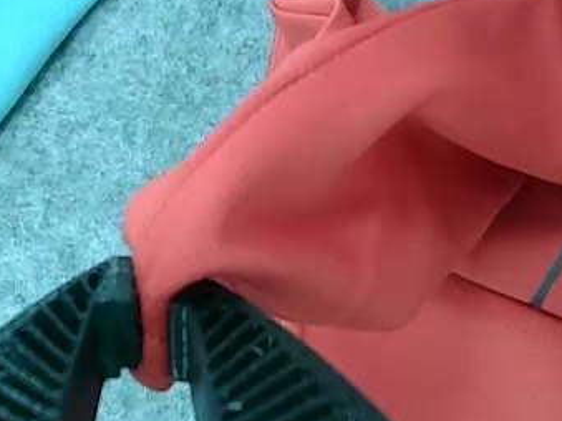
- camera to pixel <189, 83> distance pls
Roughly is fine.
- 210mm from the camera.
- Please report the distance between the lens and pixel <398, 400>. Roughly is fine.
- Close to 198mm.
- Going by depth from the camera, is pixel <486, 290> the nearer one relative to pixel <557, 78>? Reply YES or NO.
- NO
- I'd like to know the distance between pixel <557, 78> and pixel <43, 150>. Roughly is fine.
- Approximately 134mm.
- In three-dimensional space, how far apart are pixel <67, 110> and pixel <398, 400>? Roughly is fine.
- roughly 118mm
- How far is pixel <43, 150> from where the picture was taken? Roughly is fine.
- Depth: 211mm.
